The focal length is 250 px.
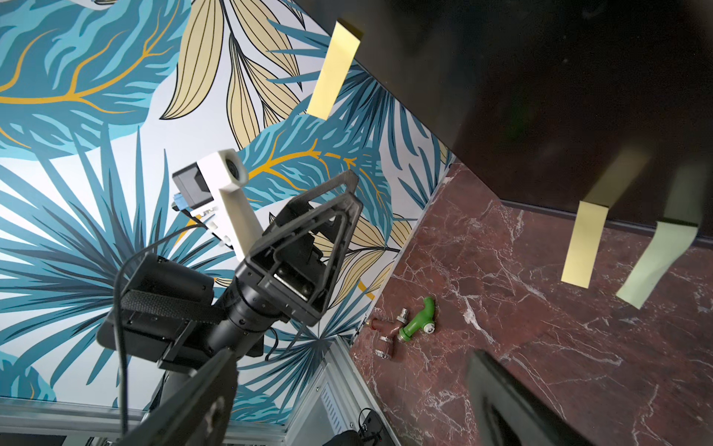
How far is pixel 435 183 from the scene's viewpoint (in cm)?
73.0

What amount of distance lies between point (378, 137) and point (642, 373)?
0.550m

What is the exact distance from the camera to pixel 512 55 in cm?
12.5

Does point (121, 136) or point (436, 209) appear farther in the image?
point (436, 209)

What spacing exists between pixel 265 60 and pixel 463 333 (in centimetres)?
60.0

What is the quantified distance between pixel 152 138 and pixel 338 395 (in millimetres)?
645

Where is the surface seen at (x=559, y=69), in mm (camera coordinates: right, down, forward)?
(100, -67, 119)

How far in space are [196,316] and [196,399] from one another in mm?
161

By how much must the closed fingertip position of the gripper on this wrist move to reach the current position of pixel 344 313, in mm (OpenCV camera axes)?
(-17, 199, 612)

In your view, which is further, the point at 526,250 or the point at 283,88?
the point at 283,88

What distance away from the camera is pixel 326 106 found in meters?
0.215

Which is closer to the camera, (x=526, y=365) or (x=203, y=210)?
(x=203, y=210)

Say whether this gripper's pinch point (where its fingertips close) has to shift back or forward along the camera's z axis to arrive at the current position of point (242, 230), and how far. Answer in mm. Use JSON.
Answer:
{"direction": "forward", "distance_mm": 120}

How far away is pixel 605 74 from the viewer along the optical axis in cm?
11.1

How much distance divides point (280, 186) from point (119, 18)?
1.091 feet

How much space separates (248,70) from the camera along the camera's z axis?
0.460 metres

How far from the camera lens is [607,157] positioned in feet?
0.517

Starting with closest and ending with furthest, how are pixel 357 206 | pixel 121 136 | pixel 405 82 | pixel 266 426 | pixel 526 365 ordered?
1. pixel 357 206
2. pixel 405 82
3. pixel 526 365
4. pixel 121 136
5. pixel 266 426

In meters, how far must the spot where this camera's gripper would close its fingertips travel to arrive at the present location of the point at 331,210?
0.094

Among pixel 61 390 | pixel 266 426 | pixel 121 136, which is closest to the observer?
pixel 121 136

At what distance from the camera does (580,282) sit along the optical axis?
229mm

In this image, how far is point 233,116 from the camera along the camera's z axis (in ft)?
1.531

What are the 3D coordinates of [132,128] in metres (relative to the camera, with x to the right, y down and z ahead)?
(-0.357, -0.138, 0.408)

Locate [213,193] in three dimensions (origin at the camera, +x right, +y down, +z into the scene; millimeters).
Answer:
(-110, -19, 202)

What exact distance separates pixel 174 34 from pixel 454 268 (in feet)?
2.106

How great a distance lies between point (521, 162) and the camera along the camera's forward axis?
214 millimetres

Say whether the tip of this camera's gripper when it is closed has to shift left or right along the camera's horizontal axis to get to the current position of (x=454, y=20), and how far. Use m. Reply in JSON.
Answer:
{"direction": "right", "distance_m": 0.051}
